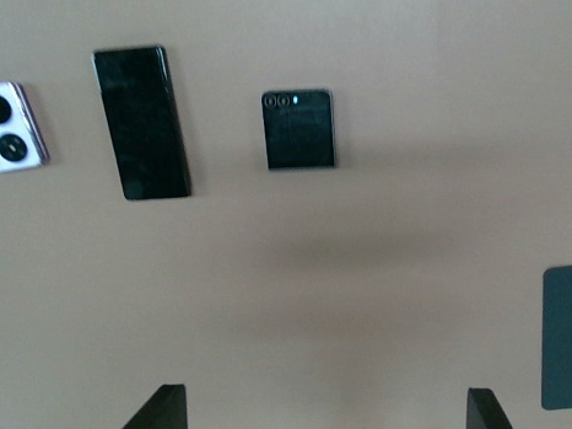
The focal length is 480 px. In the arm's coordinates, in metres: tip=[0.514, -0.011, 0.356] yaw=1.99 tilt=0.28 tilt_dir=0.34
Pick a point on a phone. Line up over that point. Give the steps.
Phone: pixel (135, 82)
Spot straight below the gripper: (355, 150)
Gap right in the image ≈ -0.220 m
Gap up in the image ≈ 0.076 m
Image right, in the arm's axes = (cos(yaw), sin(yaw)) = (cos(1.99), sin(1.99)) = (-0.407, 0.913)
Image up, in the arm's axes = (-sin(yaw), cos(yaw)) = (-0.913, -0.407)
Move = gap right × image right + gap up × image up = -0.220 × (-0.407, 0.913) + 0.076 × (-0.913, -0.407) = (0.020, -0.232) m
Target = tip + move = (0.514, -0.011) + (0.020, -0.232) = (0.534, -0.243) m
Distance to move = √(0.020² + (-0.232)²) = 0.233 m
Lined up before moving (within 0.02 m)? 0.233 ≥ 0.02, so no
